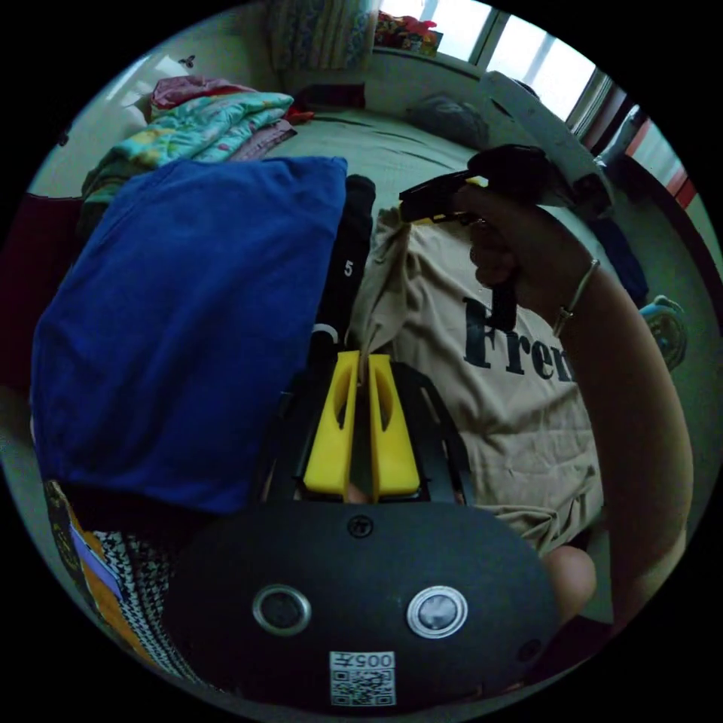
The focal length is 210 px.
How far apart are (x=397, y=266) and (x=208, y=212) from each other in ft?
0.92

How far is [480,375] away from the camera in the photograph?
13.04 inches

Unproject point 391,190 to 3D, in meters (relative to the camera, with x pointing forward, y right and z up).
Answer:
(0.461, 0.074, 0.492)

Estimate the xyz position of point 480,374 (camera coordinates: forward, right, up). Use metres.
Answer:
(0.332, 0.199, -0.011)

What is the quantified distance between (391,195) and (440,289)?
33.8 centimetres

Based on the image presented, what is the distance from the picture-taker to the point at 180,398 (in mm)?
141

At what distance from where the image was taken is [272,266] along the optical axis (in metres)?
0.17

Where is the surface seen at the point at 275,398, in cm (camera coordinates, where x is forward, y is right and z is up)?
(17.8, -8.0, -2.6)

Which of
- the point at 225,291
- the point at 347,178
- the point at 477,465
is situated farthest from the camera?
the point at 477,465

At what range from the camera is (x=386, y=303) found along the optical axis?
0.31 meters

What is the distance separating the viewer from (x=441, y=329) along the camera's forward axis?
13.03 inches

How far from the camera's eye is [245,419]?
167mm

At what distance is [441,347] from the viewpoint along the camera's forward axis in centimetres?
32.4

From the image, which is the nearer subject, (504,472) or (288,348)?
(288,348)

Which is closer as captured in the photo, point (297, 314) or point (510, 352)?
point (297, 314)

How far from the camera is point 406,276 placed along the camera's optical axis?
334mm

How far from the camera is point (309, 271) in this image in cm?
18.5

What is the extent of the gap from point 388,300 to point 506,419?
0.29 metres

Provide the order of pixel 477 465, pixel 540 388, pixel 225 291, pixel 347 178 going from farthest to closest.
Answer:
pixel 540 388
pixel 477 465
pixel 347 178
pixel 225 291

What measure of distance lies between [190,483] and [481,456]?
0.41 metres

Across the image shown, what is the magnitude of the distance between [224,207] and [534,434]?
1.998 feet

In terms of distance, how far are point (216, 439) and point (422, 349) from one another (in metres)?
0.29

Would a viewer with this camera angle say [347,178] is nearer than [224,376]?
No
